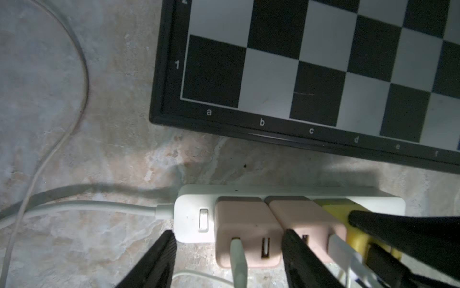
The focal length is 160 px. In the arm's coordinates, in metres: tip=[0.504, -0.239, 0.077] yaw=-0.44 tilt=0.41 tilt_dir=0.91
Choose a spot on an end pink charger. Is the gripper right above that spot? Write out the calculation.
End pink charger: at (246, 224)
Spot straight below the gripper: (227, 238)
Offset right in the picture ≈ 0.011 m
Offset up in the picture ≈ 0.009 m
Picture right, in the arm's axes = (cos(yaw), sin(yaw)) = (cos(-0.44), sin(-0.44)) = (0.905, -0.426)
Picture up, in the arm's axes = (-sin(yaw), cos(yaw)) = (0.426, 0.905)
Move = offset right · picture right + offset up · picture up = 0.011 · (0.905, -0.426) + 0.009 · (0.426, 0.905) = (0.014, 0.003) m
New position = tip + move = (0.504, -0.239) + (0.014, 0.003) = (0.518, -0.236) m
Length of the move = √(0.014² + 0.003²) = 0.014 m
Lined up (within 0.02 m)? 0.014 < 0.02, so yes
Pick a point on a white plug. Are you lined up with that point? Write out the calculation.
White plug: at (237, 256)
Spot straight below the gripper: (227, 238)
Offset right in the picture ≈ 0.004 m
Offset up in the picture ≈ -0.001 m
Picture right, in the arm's axes = (cos(yaw), sin(yaw)) = (cos(-0.44), sin(-0.44)) = (0.905, -0.426)
Picture up, in the arm's axes = (-sin(yaw), cos(yaw)) = (0.426, 0.905)
Move = offset right · picture right + offset up · picture up = 0.004 · (0.905, -0.426) + (-0.001) · (0.426, 0.905) = (0.003, -0.003) m
New position = tip + move = (0.504, -0.239) + (0.003, -0.003) = (0.507, -0.242) m
Length of the move = √(0.003² + (-0.003)²) = 0.004 m
Lined up (within 0.02 m)? 0.004 < 0.02, so yes
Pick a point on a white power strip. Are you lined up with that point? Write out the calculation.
White power strip: at (189, 219)
Spot straight below the gripper: (227, 238)
Offset right in the picture ≈ -0.027 m
Offset up in the picture ≈ -0.005 m (measured parallel to the ground, though from here the point appears above the landing spot)
Picture right, in the arm's axes = (cos(yaw), sin(yaw)) = (cos(-0.44), sin(-0.44)) = (0.905, -0.426)
Picture up, in the arm's axes = (-sin(yaw), cos(yaw)) = (0.426, 0.905)
Move = offset right · picture right + offset up · picture up = -0.027 · (0.905, -0.426) + (-0.005) · (0.426, 0.905) = (-0.027, 0.007) m
New position = tip + move = (0.504, -0.239) + (-0.027, 0.007) = (0.477, -0.232) m
Length of the move = √((-0.027)² + 0.007²) = 0.028 m
Lined up (within 0.02 m)? 0.028 ≥ 0.02, so no
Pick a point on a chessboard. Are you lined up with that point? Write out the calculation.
Chessboard: at (323, 62)
Spot straight below the gripper: (227, 238)
Offset right in the picture ≈ 0.076 m
Offset up in the picture ≈ 0.108 m
Picture right, in the arm's axes = (cos(yaw), sin(yaw)) = (cos(-0.44), sin(-0.44)) = (0.905, -0.426)
Picture up, in the arm's axes = (-sin(yaw), cos(yaw)) = (0.426, 0.905)
Move = offset right · picture right + offset up · picture up = 0.076 · (0.905, -0.426) + 0.108 · (0.426, 0.905) = (0.115, 0.065) m
New position = tip + move = (0.504, -0.239) + (0.115, 0.065) = (0.619, -0.174) m
Length of the move = √(0.115² + 0.065²) = 0.132 m
Lined up (within 0.02 m)? 0.132 ≥ 0.02, so no
